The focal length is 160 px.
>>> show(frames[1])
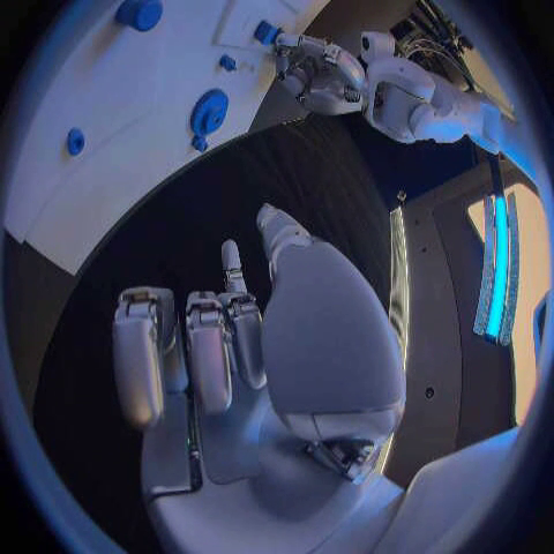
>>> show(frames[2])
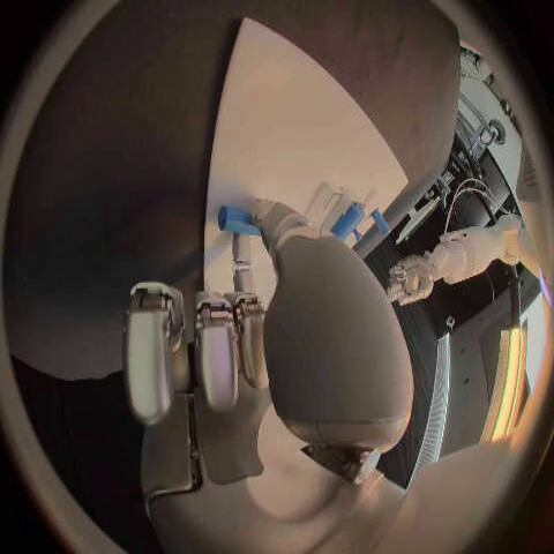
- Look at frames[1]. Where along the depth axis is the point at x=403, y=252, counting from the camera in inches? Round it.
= 74
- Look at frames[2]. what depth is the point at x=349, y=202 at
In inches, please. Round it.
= 6
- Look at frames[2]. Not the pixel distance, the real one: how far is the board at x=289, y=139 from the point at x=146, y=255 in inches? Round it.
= 5
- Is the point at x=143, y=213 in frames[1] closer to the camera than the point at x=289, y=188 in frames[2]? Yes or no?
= no
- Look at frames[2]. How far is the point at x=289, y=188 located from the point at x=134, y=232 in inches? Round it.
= 5
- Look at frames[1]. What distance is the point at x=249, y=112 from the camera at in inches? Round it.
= 9
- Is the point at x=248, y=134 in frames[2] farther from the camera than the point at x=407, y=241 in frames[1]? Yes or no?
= no
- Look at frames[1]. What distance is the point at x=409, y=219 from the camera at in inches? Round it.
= 76
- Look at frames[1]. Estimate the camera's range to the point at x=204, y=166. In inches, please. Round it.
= 10
